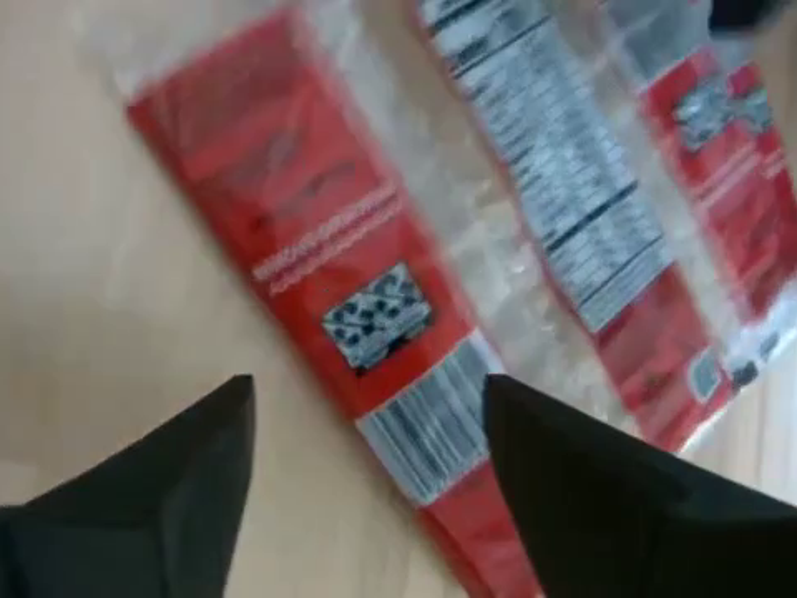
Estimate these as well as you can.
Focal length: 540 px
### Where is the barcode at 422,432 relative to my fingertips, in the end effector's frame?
15 mm to the right, 26 mm down, 24 mm forward

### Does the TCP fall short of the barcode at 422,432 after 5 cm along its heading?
nope

